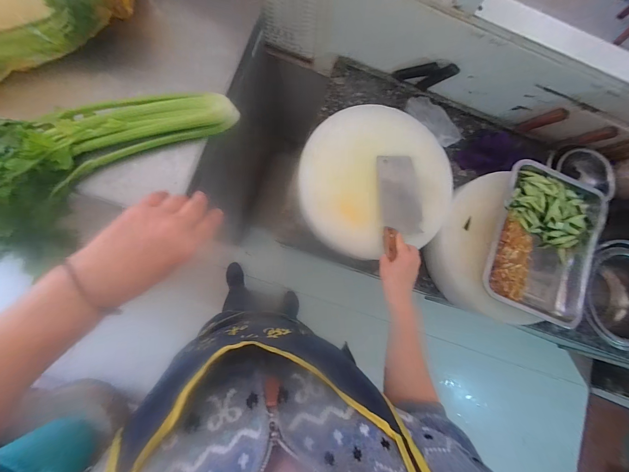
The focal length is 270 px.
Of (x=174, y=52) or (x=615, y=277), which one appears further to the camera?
(x=615, y=277)

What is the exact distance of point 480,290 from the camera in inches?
23.71

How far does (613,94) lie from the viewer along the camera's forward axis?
620mm

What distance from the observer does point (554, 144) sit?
2.389 ft

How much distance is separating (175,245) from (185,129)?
1.299ft

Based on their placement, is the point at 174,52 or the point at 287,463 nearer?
the point at 287,463

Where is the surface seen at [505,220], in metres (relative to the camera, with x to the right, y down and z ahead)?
(0.440, -0.037, 0.613)

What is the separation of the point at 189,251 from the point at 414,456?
27.3cm

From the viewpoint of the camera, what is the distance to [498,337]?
181.1 cm

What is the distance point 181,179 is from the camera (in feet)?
1.91

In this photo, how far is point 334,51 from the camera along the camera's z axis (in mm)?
735

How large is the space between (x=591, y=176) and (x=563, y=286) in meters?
0.35

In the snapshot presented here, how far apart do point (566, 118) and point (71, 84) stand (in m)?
1.22

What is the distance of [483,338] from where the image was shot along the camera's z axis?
1.86 m

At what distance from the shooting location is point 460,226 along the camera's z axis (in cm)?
63.8

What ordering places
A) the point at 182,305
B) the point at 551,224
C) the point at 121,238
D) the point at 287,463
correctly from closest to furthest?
the point at 287,463 → the point at 121,238 → the point at 551,224 → the point at 182,305

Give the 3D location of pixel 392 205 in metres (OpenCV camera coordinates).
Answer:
(0.185, -0.072, 0.630)

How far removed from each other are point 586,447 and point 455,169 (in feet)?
7.10

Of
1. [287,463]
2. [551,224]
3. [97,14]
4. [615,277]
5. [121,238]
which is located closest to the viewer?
[287,463]

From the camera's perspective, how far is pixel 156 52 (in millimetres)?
639

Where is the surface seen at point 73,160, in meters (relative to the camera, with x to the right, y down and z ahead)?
(-0.491, -0.155, 0.542)

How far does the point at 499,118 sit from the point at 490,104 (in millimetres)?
57
